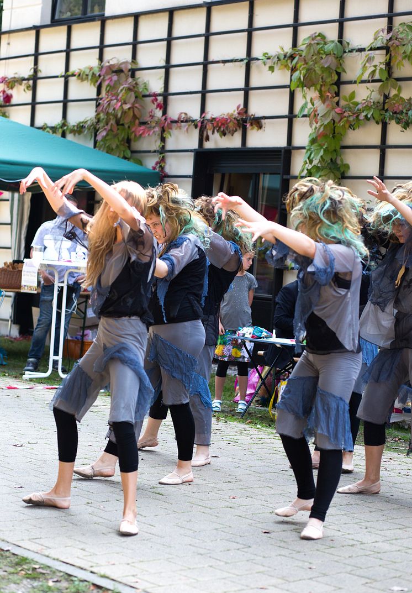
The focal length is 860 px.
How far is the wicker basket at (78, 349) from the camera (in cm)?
1132.8
